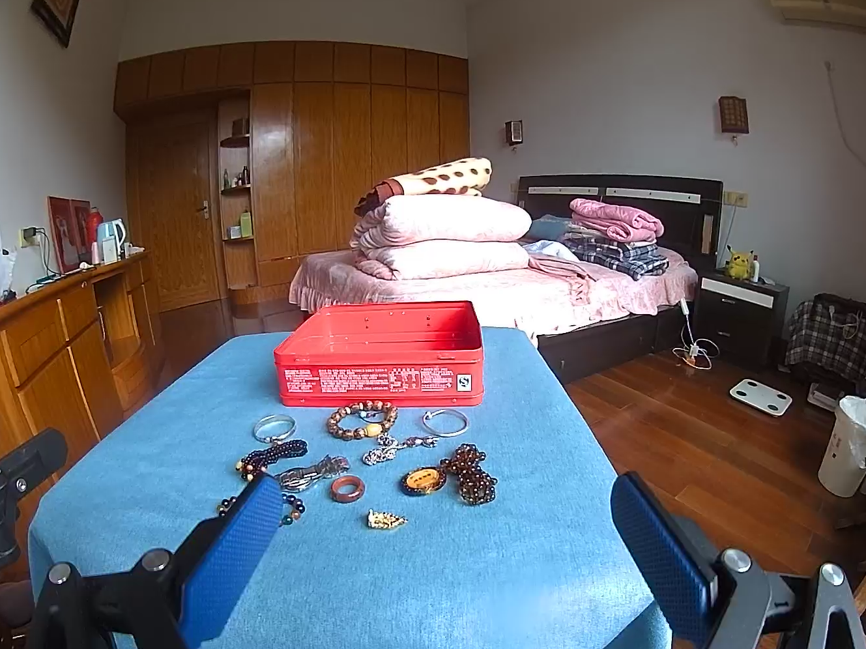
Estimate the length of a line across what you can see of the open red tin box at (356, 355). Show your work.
True size ≈ 24.1 cm
Edge pixels: (273, 357), (483, 353)
Size in the image = √((483 - 273)² + (357 - 353)²) = 210 px
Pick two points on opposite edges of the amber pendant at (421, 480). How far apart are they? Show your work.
True size ≈ 3.8 cm
Edge pixels: (401, 483), (446, 478)
Size in the image = √((446 - 401)² + (483 - 478)²) = 45 px
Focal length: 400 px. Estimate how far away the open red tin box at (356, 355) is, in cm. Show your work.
Distance = focal length · true size / size in the image = 400 · 24.1 / 210 = 45.9 cm
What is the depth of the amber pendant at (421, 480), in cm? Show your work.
Distance = focal length · true size / size in the image = 400 · 3.8 / 45 = 33.8 cm
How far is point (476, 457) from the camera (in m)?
0.35
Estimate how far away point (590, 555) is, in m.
0.25
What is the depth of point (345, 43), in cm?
283.6
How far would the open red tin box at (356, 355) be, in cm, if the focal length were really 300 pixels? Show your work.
Distance = focal length · true size / size in the image = 300 · 24.1 / 210 = 34.4 cm
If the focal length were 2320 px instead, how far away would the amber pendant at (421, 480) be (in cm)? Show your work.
Distance = focal length · true size / size in the image = 2320 · 3.8 / 45 = 195.9 cm
